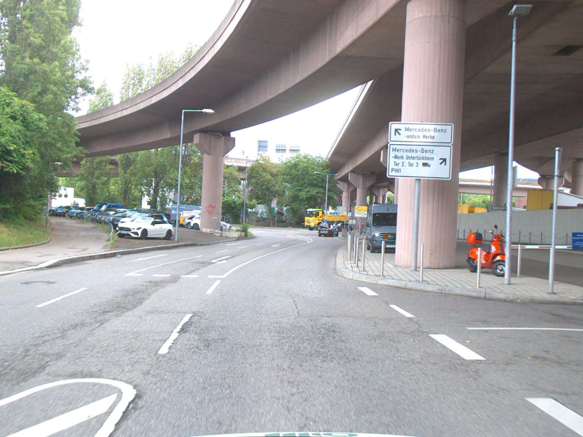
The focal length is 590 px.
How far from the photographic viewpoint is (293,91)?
37.3 m

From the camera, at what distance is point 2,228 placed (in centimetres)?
2514

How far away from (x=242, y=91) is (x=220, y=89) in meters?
2.46

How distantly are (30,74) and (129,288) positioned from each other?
21.0 meters

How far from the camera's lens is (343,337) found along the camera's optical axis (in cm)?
806

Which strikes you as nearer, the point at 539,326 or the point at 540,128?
the point at 539,326

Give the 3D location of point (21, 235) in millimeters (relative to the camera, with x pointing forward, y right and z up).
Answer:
(26024, -12035, -728)

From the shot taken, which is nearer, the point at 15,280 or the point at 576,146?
the point at 15,280

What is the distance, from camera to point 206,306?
10.8 meters

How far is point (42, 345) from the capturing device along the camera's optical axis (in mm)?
7292

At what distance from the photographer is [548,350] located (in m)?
7.48

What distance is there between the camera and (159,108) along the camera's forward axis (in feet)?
189

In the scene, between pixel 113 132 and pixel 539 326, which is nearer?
pixel 539 326

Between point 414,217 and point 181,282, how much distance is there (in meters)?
8.26

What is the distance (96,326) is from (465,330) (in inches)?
215

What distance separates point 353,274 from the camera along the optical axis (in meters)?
16.6

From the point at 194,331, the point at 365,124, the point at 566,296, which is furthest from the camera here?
the point at 365,124

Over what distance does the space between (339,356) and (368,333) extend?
1.68m

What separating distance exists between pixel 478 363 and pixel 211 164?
51786mm

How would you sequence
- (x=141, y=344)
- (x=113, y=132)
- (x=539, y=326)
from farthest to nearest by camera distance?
(x=113, y=132) > (x=539, y=326) > (x=141, y=344)

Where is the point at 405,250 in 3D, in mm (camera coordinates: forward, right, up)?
(19596, 3789, -1008)

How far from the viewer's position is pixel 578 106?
49884 millimetres

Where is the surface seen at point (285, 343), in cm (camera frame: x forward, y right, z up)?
(758, -8, -153)
